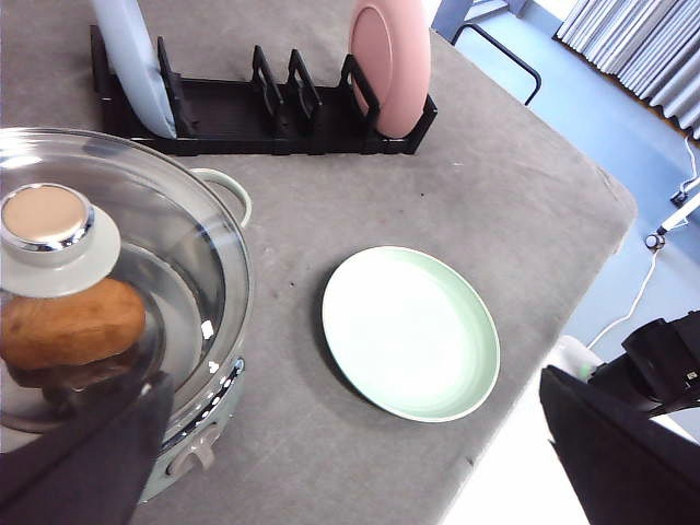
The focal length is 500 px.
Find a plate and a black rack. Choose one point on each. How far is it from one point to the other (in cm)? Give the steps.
Plate: pixel (411, 336), depth: about 54.3 cm
Black rack: pixel (260, 115), depth: about 65.4 cm
Offset in the image plane: about 33.2 cm
Depth offset = 65.4 - 54.3 = 11.1 cm
Total distance = sqrt(offset in the image plane^2 + depth offset^2) = sqrt(33.2^2 + 11.1^2) = 35.0 cm
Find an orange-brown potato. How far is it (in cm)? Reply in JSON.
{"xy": [91, 325], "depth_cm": 33.6}
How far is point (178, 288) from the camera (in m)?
0.432
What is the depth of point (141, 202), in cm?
39.8
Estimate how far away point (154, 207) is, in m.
0.399
